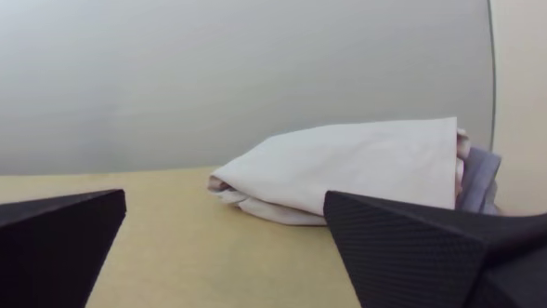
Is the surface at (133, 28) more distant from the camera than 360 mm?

yes

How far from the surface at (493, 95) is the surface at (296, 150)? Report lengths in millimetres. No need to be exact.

606 mm

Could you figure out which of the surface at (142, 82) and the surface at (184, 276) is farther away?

the surface at (142, 82)

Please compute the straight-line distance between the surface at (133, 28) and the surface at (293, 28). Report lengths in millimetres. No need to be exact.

343 mm

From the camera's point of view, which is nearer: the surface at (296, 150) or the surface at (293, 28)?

the surface at (296, 150)

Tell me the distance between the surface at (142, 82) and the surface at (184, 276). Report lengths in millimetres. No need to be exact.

490 mm

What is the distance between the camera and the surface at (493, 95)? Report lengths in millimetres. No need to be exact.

657 mm

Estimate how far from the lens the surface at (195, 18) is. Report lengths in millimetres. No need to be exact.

599 mm

